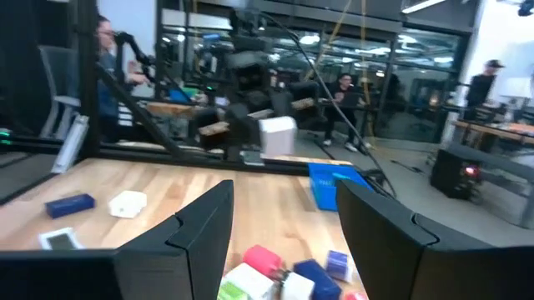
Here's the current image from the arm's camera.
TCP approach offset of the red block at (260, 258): 0.18 m
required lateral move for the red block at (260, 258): left
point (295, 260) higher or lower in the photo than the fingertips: lower
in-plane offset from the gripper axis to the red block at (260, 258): left 0.02 m, down 0.20 m
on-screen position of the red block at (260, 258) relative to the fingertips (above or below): below
